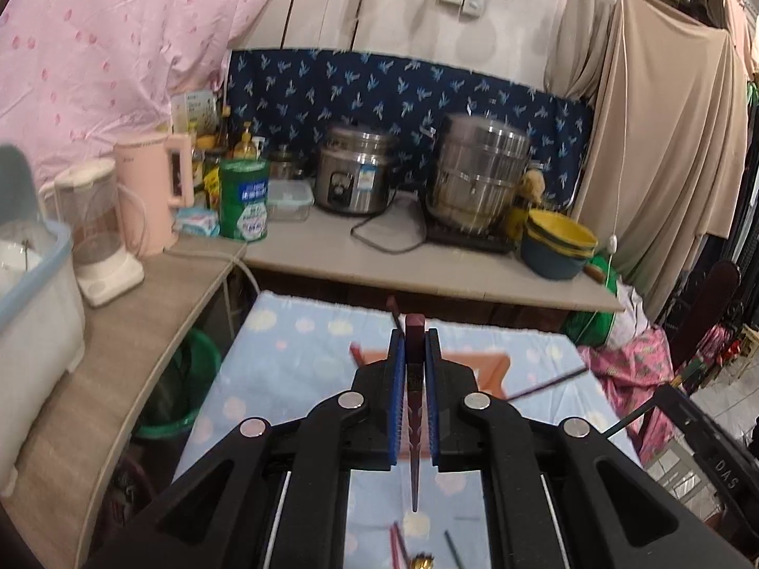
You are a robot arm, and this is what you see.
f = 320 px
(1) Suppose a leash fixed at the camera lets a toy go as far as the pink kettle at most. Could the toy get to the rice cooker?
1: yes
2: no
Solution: 2
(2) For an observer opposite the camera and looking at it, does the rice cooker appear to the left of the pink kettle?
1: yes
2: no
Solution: 1
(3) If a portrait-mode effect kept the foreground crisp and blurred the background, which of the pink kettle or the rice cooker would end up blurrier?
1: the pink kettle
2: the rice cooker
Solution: 2
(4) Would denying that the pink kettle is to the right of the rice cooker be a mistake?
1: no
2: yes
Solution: 1
